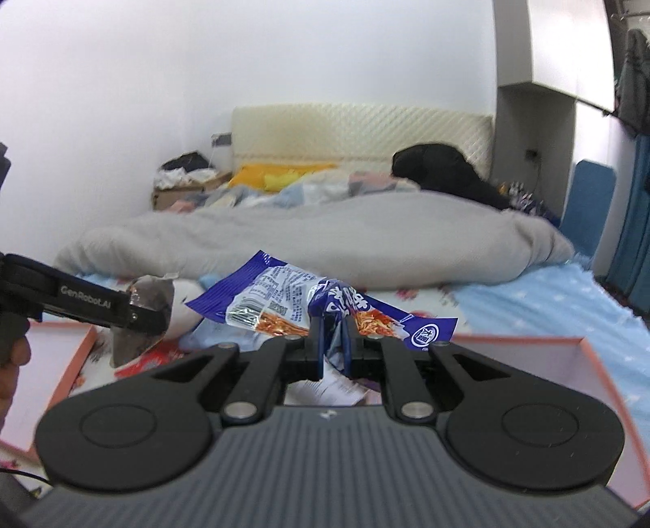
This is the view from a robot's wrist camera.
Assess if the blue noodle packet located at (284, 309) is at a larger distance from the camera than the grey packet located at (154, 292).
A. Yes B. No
B. No
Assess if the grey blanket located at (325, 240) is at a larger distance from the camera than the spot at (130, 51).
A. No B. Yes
A. No
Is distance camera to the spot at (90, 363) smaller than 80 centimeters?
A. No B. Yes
B. Yes
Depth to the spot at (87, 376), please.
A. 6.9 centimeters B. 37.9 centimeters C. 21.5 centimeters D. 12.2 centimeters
B. 37.9 centimeters
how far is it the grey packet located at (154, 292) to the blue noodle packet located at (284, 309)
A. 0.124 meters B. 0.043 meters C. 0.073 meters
A. 0.124 meters
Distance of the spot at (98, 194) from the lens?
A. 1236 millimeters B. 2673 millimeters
A. 1236 millimeters
